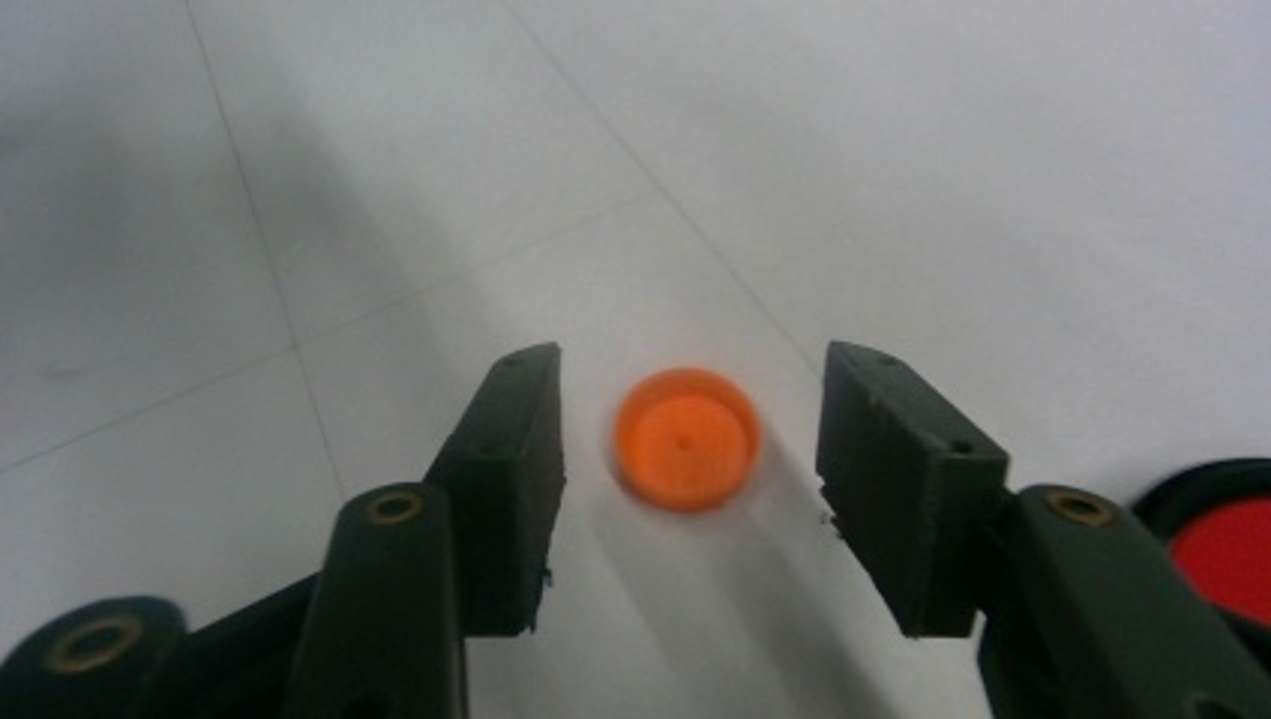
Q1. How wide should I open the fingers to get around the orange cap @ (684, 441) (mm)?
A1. 27 mm.

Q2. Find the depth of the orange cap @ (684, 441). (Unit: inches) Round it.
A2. 5 in.

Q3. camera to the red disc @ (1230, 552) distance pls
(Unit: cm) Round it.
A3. 10 cm.

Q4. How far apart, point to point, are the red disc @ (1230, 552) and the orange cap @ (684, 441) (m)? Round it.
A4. 0.08 m.

